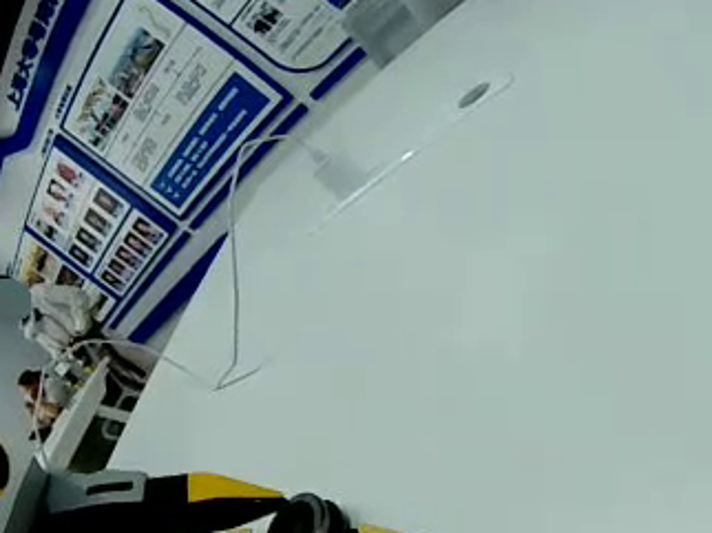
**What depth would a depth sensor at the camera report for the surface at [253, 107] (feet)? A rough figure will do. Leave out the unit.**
8

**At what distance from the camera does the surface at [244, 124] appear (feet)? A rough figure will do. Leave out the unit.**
8

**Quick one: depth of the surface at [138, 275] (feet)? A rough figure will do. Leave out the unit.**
11

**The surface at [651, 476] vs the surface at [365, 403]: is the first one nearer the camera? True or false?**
true

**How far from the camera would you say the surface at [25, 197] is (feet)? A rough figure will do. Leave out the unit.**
9

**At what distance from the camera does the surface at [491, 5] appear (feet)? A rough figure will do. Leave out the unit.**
2

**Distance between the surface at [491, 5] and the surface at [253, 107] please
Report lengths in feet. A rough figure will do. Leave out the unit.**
6

